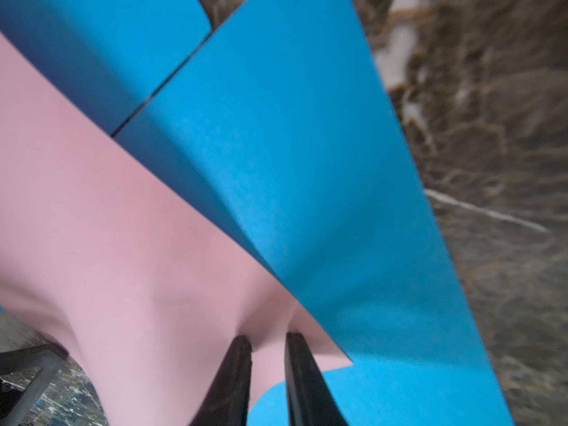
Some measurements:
how far is the spot at pixel (x=222, y=240) from the spot at pixel (x=175, y=135) in real life
around 34 millimeters

Out of the spot at pixel (x=81, y=403) and the spot at pixel (x=175, y=135), which is closer in?
the spot at pixel (x=175, y=135)

I'd like the distance from the camera to the spot at pixel (x=26, y=91).
around 58 millimeters

How far is the spot at pixel (x=18, y=167) from me, looking through this camera?
around 67 millimeters

Where along the depth axis is the spot at pixel (x=222, y=240), counting from the camera?
around 79 millimeters

